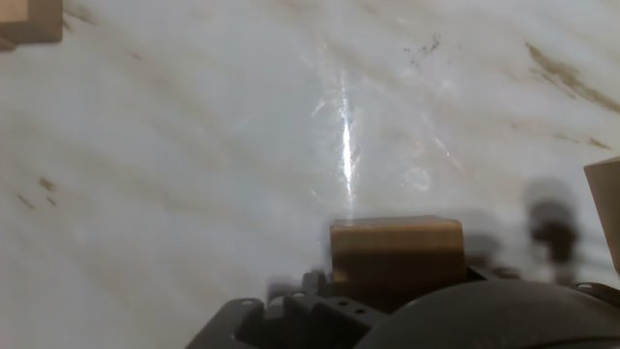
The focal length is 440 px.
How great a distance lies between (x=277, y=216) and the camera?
255mm

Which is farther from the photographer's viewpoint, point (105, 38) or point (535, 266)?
point (105, 38)

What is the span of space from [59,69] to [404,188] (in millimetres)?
221

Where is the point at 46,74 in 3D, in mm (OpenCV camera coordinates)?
(-166, -63, 270)

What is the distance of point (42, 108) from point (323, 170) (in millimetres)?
176

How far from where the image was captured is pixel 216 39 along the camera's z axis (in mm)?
264

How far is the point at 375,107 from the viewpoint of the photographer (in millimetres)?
254

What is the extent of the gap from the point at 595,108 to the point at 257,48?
0.195m

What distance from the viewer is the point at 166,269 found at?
0.846ft

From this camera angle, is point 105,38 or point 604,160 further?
point 105,38

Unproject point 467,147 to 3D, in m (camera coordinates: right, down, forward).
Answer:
(0.086, -0.016, 0.249)

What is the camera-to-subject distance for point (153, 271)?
0.258 metres

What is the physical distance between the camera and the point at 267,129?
258mm

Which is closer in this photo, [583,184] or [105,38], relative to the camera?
[583,184]

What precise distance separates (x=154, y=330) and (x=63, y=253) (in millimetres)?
72

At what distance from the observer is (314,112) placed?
10.12 inches

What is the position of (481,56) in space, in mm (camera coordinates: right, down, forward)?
(95, -68, 251)

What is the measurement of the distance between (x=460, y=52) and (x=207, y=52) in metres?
0.148

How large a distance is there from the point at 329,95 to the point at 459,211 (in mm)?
100

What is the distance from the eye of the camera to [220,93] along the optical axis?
262 millimetres

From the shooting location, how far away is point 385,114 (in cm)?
25.4
